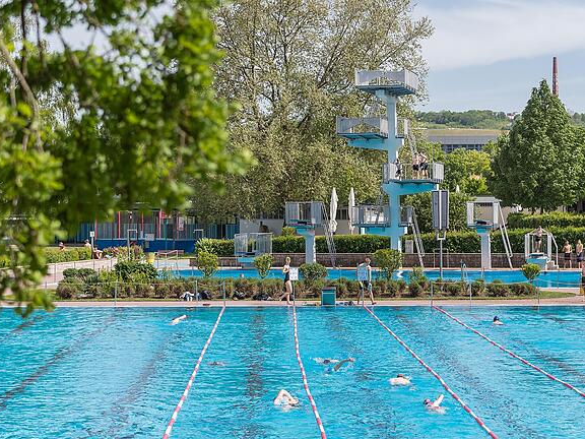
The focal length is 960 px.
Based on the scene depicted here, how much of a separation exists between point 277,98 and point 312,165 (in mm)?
5731

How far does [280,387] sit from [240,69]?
140 ft

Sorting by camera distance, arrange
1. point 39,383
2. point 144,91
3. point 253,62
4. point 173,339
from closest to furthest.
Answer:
1. point 144,91
2. point 39,383
3. point 173,339
4. point 253,62

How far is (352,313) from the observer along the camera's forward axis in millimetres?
31019

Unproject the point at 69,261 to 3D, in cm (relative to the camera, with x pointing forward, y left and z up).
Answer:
(5627, 1310, -248)

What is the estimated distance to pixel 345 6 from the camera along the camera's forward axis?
200 ft

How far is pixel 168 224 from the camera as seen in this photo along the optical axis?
72.8m

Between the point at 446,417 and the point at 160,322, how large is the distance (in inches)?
555

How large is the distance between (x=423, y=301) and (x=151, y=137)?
27182 mm

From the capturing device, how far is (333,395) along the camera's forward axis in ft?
61.2

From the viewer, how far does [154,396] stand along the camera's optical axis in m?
18.7

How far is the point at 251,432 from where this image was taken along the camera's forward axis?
51.9ft

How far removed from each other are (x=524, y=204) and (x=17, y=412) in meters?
54.5

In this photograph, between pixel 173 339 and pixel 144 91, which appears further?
pixel 173 339

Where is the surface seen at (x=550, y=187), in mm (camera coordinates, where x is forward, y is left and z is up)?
(65263, -17673, 2188)

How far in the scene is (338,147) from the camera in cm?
5970

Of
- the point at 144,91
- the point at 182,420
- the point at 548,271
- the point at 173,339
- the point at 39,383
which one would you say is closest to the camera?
the point at 144,91

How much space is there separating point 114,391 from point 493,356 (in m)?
9.39

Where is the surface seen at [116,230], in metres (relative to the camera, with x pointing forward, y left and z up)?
(73.59, 13.54, -0.82)

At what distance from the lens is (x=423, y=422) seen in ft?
54.6

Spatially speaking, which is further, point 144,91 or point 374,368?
point 374,368

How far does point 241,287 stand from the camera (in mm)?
34700

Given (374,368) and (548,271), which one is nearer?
(374,368)
